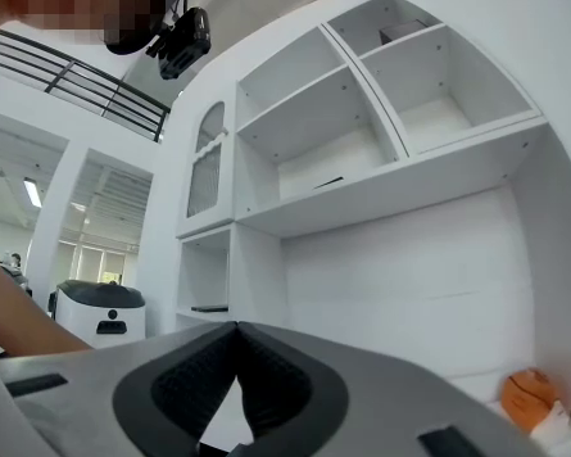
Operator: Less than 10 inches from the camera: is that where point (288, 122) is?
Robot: No.
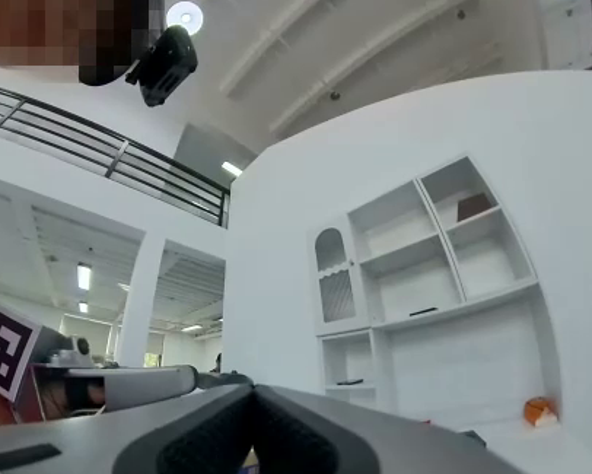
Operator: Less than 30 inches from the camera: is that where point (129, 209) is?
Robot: No.
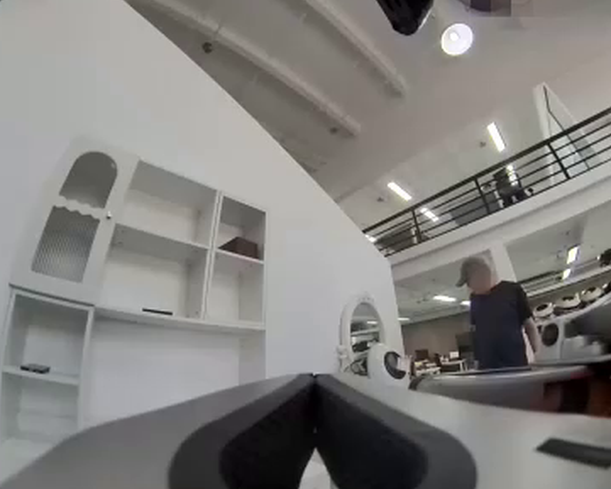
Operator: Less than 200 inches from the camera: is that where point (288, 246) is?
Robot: Yes.
